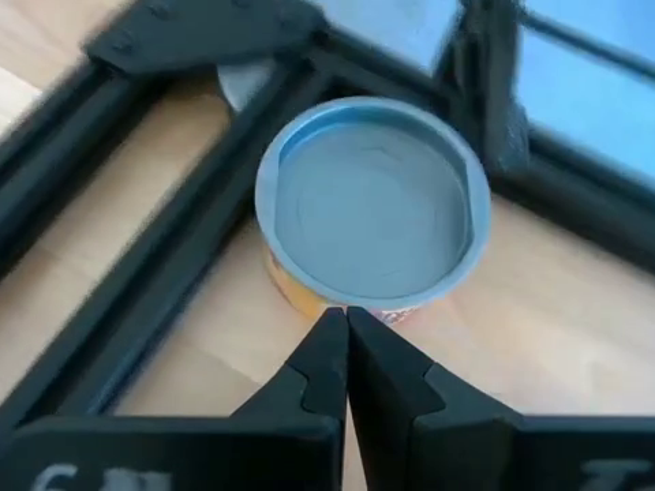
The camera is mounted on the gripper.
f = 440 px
Operator: Pixel 569,460 vs pixel 423,291, which is nearer the lens? Tell me briefly.
Robot: From the camera's viewpoint, the closer of pixel 569,460 and pixel 423,291 is pixel 569,460.
Operator: How much farther into the scene does pixel 228,183 lie than pixel 108,359? Tell me briefly.
Robot: The camera's distance to pixel 228,183 is greater than its distance to pixel 108,359 by 2.1 cm.
Operator: Check whether the distance from the camera to the lone can located at 370,205 is below 22 cm.
Robot: Yes
Operator: Pixel 251,308 — depth? Tell me briefly.
Robot: The camera sees pixel 251,308 at a depth of 13.9 cm.
